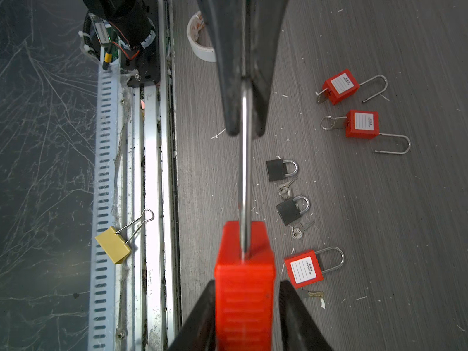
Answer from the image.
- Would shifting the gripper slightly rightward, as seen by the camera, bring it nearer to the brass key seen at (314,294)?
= yes
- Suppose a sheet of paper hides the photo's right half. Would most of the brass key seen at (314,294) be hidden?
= yes
